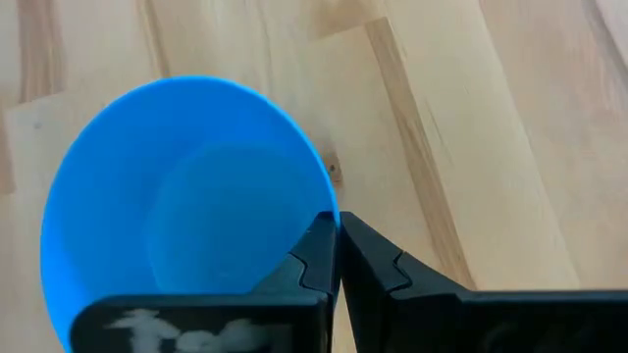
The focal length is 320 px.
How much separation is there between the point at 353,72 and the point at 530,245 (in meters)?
0.116

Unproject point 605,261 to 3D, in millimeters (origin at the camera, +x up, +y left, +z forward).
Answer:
(-38, -130, 140)

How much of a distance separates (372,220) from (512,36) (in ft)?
0.366

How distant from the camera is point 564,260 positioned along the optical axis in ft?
0.466

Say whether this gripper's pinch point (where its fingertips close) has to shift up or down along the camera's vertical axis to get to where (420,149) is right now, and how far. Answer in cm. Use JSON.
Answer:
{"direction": "up", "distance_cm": 3.1}

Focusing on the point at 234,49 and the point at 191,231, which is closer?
the point at 191,231

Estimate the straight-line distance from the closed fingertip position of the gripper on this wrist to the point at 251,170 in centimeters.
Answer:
5.5

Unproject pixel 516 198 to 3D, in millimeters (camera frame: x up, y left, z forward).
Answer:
(-11, -95, 147)

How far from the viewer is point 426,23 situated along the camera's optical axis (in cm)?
15.8

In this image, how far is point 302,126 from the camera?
6.33 inches

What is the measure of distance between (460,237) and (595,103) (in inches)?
3.45

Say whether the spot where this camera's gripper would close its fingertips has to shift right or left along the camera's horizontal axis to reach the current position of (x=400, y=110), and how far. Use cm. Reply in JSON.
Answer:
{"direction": "right", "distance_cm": 3.3}

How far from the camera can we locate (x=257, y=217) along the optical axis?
0.144 m

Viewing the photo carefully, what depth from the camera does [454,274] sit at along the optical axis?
0.147 m

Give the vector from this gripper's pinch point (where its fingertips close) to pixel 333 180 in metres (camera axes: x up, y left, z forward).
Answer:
(0.016, 0.000, 0.048)

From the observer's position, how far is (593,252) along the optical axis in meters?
0.141

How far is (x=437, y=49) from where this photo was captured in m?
0.157

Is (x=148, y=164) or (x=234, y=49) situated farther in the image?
(x=234, y=49)

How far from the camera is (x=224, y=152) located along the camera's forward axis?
143mm

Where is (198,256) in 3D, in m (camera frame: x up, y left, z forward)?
(-0.037, 0.051, 0.145)

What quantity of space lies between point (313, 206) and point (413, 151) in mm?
57

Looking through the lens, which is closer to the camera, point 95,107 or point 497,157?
point 497,157

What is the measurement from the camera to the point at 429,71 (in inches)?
6.15

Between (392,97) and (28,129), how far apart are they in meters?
0.199

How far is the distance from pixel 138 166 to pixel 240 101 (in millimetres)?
56
